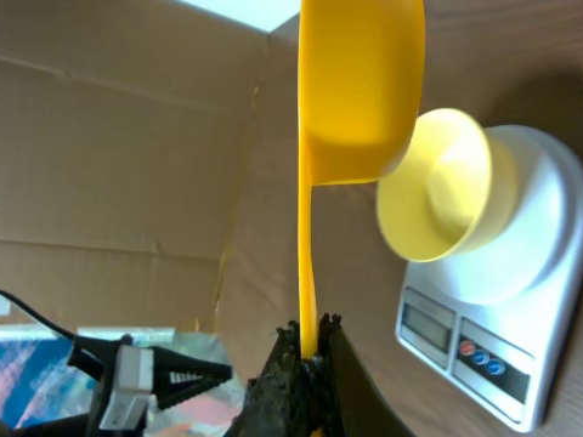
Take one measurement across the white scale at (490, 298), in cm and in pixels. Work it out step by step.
Real span ≈ 21.7 cm
Edges: (461, 389), (536, 130)
Apparent span = √((536 − 461)² + (389 − 130)²) = 270 px
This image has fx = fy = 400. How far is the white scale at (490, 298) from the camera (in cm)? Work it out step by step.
Depth = focal length × real span / apparent span = 400 × 21.7 / 270 = 32.1 cm
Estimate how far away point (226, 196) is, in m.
1.02
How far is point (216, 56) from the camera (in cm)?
94.2
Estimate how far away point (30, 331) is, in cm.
91.5
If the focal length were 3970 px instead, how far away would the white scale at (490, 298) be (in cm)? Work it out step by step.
Depth = focal length × real span / apparent span = 3970 × 21.7 / 270 = 319.1 cm
